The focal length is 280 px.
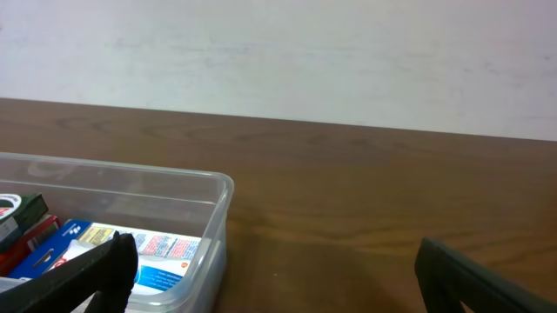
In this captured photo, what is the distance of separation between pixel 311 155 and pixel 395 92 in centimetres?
21.8

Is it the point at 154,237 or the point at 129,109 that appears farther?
the point at 129,109

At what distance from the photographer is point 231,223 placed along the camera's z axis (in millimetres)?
343

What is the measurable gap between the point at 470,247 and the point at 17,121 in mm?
816

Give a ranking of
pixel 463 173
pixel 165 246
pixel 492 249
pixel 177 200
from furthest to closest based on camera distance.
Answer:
pixel 463 173 → pixel 492 249 → pixel 177 200 → pixel 165 246

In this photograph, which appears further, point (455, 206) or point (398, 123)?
point (398, 123)

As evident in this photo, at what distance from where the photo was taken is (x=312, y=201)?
1.257 feet

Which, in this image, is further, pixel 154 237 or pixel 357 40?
pixel 357 40

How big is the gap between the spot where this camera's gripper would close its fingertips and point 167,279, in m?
0.142

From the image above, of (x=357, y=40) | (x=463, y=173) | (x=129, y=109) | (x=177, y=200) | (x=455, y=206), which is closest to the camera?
(x=177, y=200)

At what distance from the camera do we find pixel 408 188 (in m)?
0.414

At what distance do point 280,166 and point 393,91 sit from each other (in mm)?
278

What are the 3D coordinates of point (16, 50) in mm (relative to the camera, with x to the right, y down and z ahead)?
(-569, -230, 616)

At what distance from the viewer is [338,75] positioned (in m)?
0.545

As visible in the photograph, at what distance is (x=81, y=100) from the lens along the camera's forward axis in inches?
25.75

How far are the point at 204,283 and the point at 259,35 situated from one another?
1.469ft

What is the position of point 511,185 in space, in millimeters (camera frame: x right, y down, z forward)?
(358, 46, 424)

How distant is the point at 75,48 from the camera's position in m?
0.592

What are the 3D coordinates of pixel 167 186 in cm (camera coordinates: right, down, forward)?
(-10.9, 3.2, 28.5)

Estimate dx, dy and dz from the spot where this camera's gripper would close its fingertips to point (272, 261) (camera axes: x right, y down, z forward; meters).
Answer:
(-0.003, 0.077, 0.202)

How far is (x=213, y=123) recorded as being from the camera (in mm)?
590

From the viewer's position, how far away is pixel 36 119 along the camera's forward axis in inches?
22.99

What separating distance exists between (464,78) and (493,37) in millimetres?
76

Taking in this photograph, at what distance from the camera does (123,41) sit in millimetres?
571

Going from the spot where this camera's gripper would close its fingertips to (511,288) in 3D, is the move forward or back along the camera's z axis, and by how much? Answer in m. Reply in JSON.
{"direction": "back", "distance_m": 0.032}

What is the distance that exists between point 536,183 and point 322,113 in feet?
1.206

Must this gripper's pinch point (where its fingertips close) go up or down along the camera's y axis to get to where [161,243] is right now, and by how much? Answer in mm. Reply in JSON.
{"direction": "down", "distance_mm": 49}
